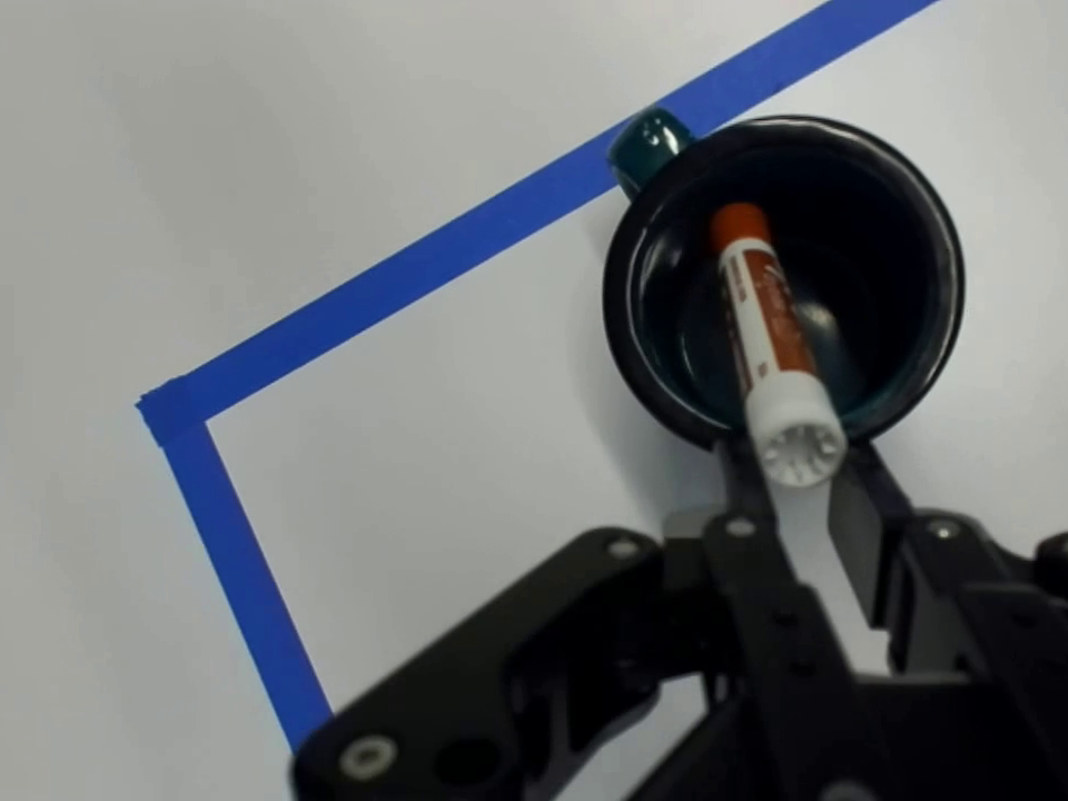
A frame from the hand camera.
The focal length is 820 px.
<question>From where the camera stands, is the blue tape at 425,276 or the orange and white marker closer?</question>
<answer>orange and white marker</answer>
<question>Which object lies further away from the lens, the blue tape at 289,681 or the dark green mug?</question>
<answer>blue tape</answer>
